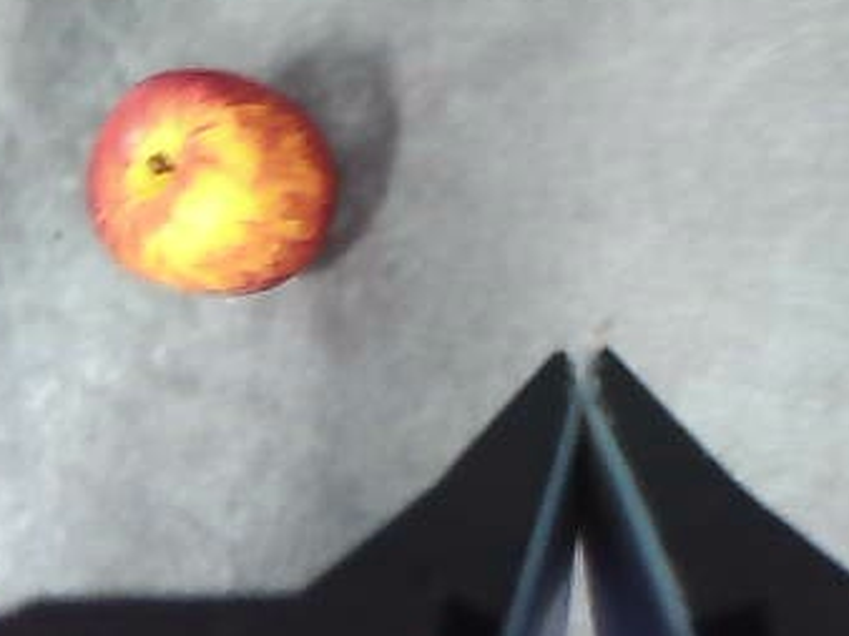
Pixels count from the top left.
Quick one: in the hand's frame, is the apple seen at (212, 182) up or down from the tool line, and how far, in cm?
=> Move 5.8 centimetres down.
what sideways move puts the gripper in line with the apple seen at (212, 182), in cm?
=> Best guess: 11.3 centimetres left.
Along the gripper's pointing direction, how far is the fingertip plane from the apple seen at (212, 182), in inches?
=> 7.9 inches in the pointing direction.
